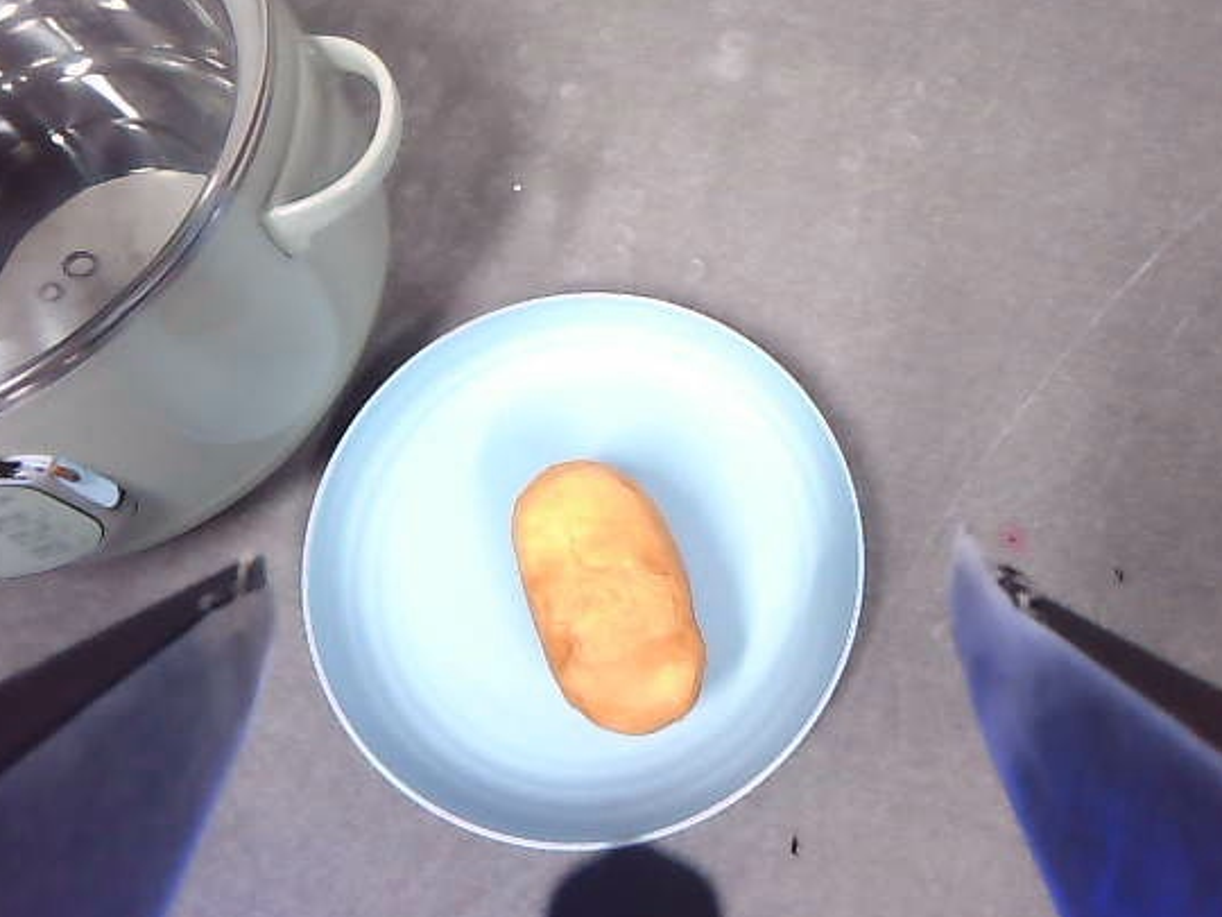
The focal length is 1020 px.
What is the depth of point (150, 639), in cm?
10.2
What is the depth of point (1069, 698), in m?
0.10
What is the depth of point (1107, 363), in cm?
39.4
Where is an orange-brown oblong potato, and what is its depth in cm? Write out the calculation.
Position in the image: (605, 596)
Opposite edges: (566, 463), (655, 729)
Size in pixels = √((655 - 566)² + (729 - 463)²) = 280 px
Physical size ≈ 8.9 cm
Distance = focal length · physical size / size in pixels = 1020 · 8.9 / 280 = 32.4 cm
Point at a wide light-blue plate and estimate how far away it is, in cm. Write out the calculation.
Position in the image: (422, 639)
Opposite edges: (329, 699), (837, 445)
Size in pixels = √((837 - 329)² + (699 - 445)²) = 568 px
Physical size ≈ 19.9 cm
Distance = focal length · physical size / size in pixels = 1020 · 19.9 / 568 = 35.7 cm
